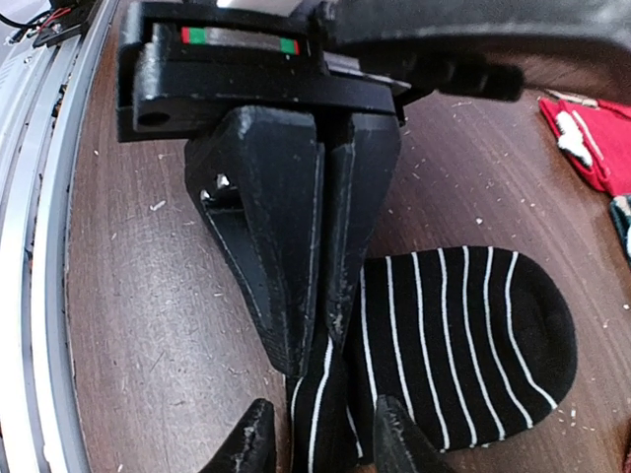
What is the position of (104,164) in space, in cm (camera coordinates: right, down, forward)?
(-12.1, -3.9, 15.8)

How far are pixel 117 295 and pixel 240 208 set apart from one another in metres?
0.069

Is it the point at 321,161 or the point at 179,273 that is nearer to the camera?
the point at 321,161

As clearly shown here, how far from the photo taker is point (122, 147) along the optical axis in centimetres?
16.4

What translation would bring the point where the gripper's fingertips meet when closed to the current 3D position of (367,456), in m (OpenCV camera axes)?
(0.015, 0.024, 0.007)

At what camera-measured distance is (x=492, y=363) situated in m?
0.114

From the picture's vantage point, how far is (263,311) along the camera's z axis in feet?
0.348

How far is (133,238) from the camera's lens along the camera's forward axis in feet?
0.452

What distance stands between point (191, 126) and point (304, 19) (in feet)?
0.136

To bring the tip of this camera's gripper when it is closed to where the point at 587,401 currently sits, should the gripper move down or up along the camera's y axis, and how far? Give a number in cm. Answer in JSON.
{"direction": "down", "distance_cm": 2.5}

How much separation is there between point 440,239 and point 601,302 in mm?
104

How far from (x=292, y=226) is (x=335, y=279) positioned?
2.2 cm

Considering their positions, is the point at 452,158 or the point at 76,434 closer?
the point at 76,434

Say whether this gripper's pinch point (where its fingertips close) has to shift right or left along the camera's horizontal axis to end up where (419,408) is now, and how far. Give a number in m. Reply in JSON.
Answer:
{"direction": "right", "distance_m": 0.034}

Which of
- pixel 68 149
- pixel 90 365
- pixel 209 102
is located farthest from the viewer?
pixel 68 149

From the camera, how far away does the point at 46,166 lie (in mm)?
157

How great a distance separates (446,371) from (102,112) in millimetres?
242

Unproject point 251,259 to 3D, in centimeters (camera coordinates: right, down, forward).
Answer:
(-2.3, 0.9, 11.2)

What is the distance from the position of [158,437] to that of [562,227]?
0.219 meters

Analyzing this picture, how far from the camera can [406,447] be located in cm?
6.3

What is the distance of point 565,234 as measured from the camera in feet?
0.498

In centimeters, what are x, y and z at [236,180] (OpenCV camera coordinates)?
(-2.0, -1.2, 7.7)

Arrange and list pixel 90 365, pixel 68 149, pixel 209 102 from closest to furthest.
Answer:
pixel 209 102 → pixel 90 365 → pixel 68 149

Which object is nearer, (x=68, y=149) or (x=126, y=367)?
(x=126, y=367)

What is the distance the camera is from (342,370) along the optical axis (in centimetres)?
9.7

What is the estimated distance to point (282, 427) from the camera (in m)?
0.106

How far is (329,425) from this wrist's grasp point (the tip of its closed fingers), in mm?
5
